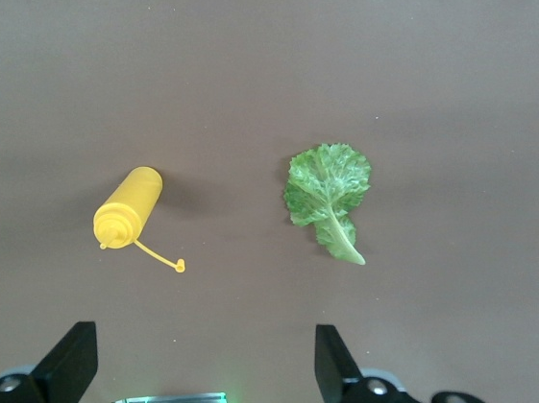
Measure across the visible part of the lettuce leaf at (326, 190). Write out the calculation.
Actual size ≈ 13.7 cm
Edge pixels: (323, 244), (329, 145)
Size in the image = √((329 - 323)² + (244 - 145)²) = 99 px
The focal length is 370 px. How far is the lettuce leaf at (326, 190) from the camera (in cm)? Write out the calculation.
Distance = focal length × actual size / size in the image = 370 × 13.7 / 99 = 51.2 cm
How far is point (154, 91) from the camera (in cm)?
45.4
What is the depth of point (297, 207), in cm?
50.9
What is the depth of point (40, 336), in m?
0.59
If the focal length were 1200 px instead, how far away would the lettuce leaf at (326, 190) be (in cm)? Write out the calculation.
Distance = focal length × actual size / size in the image = 1200 × 13.7 / 99 = 166.1 cm
